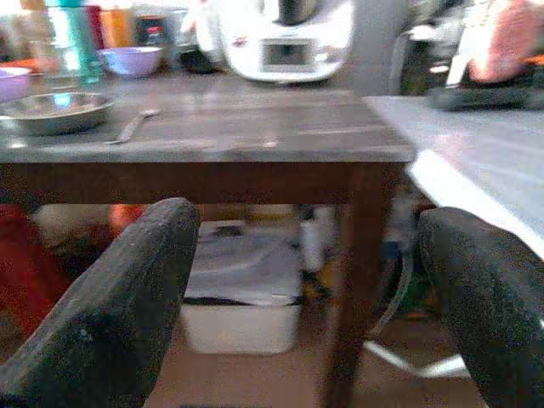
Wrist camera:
**Question:** Would you say the fork seen at [133, 126] lies more than 90 cm from where the camera is? (Y/N)
**Answer:** N

**Question:** Camera distance of the spot at pixel [495, 151]? Tell me briefly.
**Answer:** Depth: 39.8 cm.

**Question:** Check which of the spot at pixel [135, 19] and the spot at pixel [122, 382] is farther from the camera. Answer in a sentence.
**Answer:** The spot at pixel [135, 19] is the more distant one.

**Question:** Depth to the spot at pixel [134, 318], please. Answer in a sentence.
**Answer:** I'd estimate 6.2 cm.

**Question:** How far away does the spot at pixel [467, 360] sit from the point where this was shot? Tell me briefly.
**Answer:** Close to 7.7 cm.

**Question:** what is distance between the spot at pixel [135, 19] and the fork seen at [133, 126]
Answer in a sentence.
**Answer:** The distance is about 56.4 cm.

**Question:** Is the gap between the camera and the spot at pixel [131, 47] smaller than 55 cm? (Y/N)
**Answer:** N

